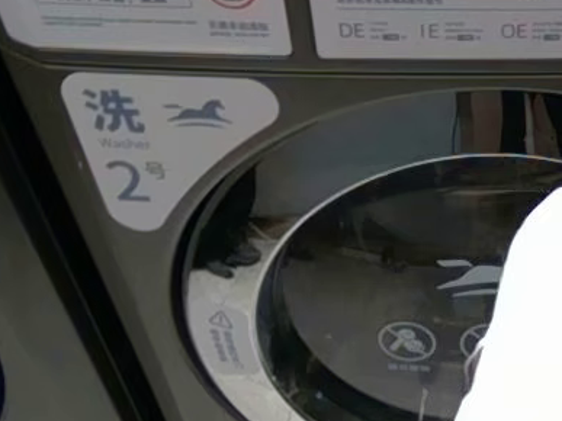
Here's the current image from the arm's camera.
(1) Please tell me whether the surface at <45, 173> or the surface at <346, 142> is farther from the camera.
1: the surface at <45, 173>
2: the surface at <346, 142>
Solution: 1: the surface at <45, 173>
(2) How far off is the surface at <471, 293> from whoever took this picture?
1: 127.6 cm
2: 80.6 cm
3: 50.9 cm
4: 202.1 cm
Solution: 2: 80.6 cm
(3) Estimate, in the real 3D scene, the distance from the surface at <450, 201> to the surface at <45, 173>.
1: 58.3 cm
2: 97.9 cm
3: 34.7 cm
4: 164.6 cm
Solution: 3: 34.7 cm
(4) What's the distance from my viewpoint to the surface at <371, 388>?
1: 50.8 cm
2: 92.1 cm
Solution: 2: 92.1 cm
